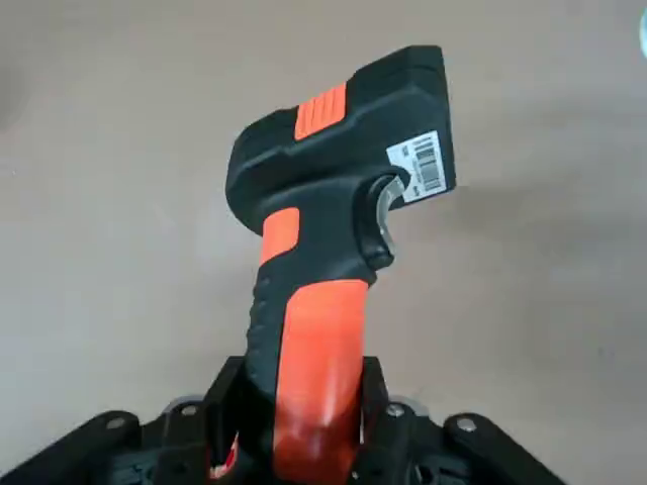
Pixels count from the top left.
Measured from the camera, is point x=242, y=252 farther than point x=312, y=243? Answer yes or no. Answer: Yes
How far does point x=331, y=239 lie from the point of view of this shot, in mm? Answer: 138 mm
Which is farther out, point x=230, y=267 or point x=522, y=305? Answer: Point x=230, y=267
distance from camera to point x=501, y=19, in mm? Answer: 448 mm
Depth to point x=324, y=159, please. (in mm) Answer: 141 mm
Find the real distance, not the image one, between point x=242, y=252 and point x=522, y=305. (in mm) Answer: 347 mm
